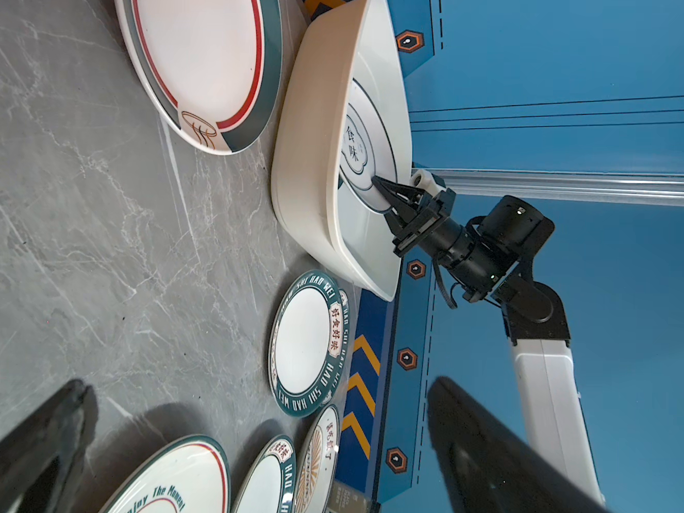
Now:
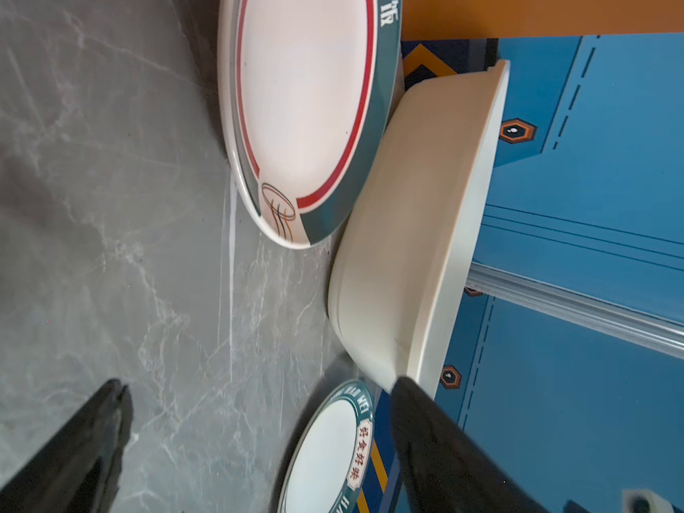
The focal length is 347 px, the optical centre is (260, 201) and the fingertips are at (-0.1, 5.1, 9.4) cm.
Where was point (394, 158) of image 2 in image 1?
[301, 81]
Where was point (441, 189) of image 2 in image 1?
[332, 93]
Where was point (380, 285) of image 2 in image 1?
[301, 179]
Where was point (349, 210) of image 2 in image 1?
[266, 126]
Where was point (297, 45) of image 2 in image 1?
[192, 14]
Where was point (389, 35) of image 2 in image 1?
out of view
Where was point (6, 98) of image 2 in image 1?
[4, 74]
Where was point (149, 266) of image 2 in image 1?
[114, 174]
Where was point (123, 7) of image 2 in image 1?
[55, 10]
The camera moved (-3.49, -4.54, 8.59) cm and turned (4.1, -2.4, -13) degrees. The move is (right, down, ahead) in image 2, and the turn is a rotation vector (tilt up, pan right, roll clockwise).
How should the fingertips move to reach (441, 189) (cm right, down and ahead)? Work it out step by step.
In image 1: (332, 93)
Lens distortion: small
Without the rotation = (332, 93) rotated by (-4.1, 2.4, 13) degrees = (365, 139)
Shift in x = 365 - 441 = -76 px
Pixels from centre = 365 - 260 = 105 px
Depth = (focal length * move right - pixels from centre * move ahead) / shift = (347 * (-3.49) - 105 * 8.59) / (-76) = (-1211.03 - 901.95) / (-76) = -2112.98 / (-76) = 27.8 cm
Right of the camera: about 14.6 cm
Down from the camera: about -0.8 cm
Offset = (right, down, depth) - fingertips = (14.6, -0.8, 27.8) - (-0.1, 5.1, 9.4) = (14.7, -5.9, 18.4) cm
Between the fingers? no
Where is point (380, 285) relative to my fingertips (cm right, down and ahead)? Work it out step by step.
In image 1: (301, 179)
Lens distortion: small, but non-square pixels can throw off triangulation
Estimated depth: about 27.0 cm
Right of the camera: about 9.4 cm
Down from the camera: about 6.2 cm
Offset = (right, down, depth) - fingertips = (9.4, 6.2, 27.0) - (-0.1, 5.1, 9.4) = (9.5, 1.1, 17.6) cm
Between the fingers? no
